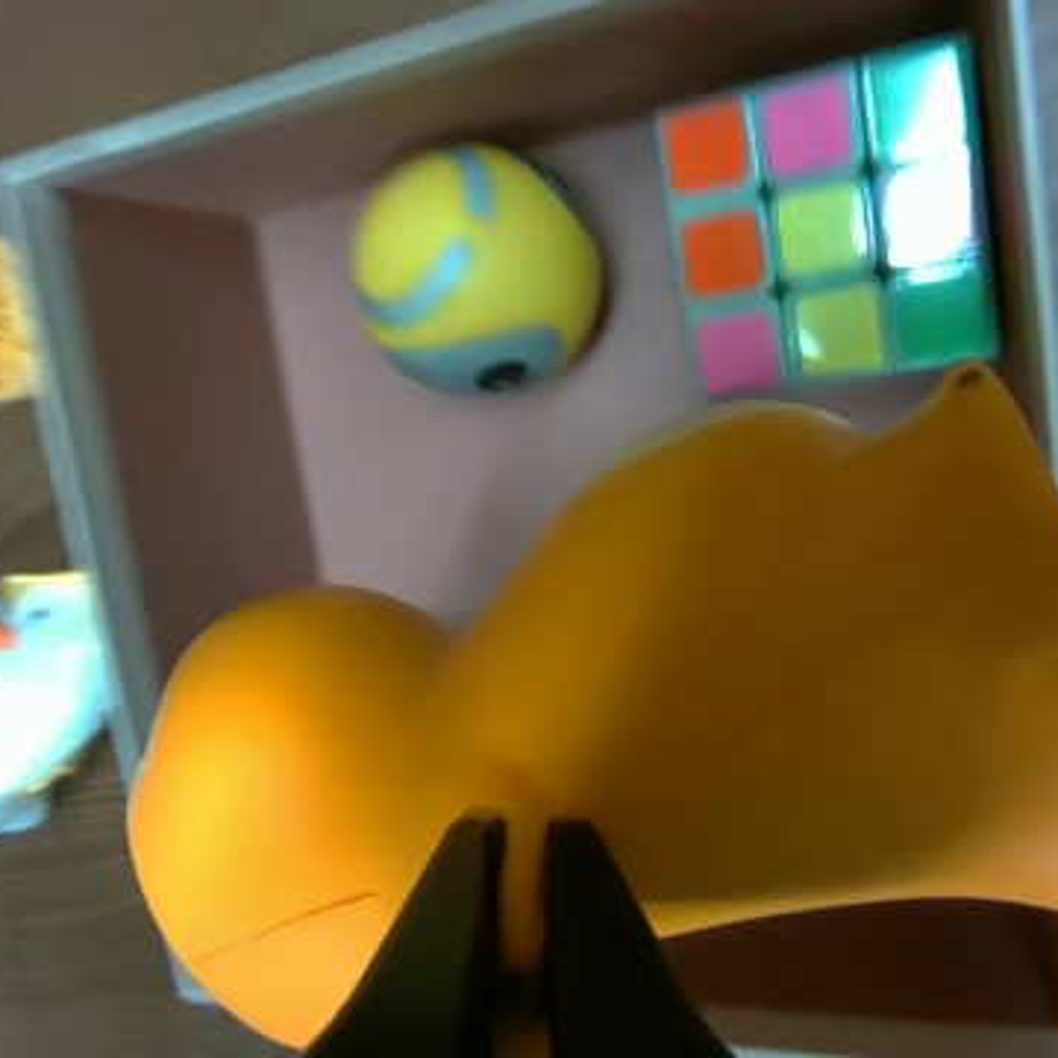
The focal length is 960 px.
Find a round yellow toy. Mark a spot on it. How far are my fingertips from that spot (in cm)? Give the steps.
Where the fingertips would meet: at (509, 875), depth ≈ 9.5 cm
Round yellow toy: at (477, 268), depth ≈ 20.8 cm
Forward = object depth − fingertip depth = 20.8 − 9.5 = 11.3 cm
Right of the fingertips ≈ -0.7 cm
Down from the fingertips ≈ -9.1 cm
Distance = √(forward² + right² + down²) = √(11.3² + (-0.7)² + (-9.1)²) = 14.5 cm
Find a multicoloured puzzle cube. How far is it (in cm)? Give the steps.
Pixel: (824, 177)
Edge pixels: (674, 237), (980, 198)
Span in the image = √((980 − 674)² + (237 − 198)²) = 308 px
True span ≈ 5.6 cm
Depth = focal length × true span ÷ span in the image = 960 × 5.6 ÷ 308 = 17.5 cm
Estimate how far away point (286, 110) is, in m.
0.18
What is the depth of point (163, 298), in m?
0.24
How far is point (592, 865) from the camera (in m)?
0.08
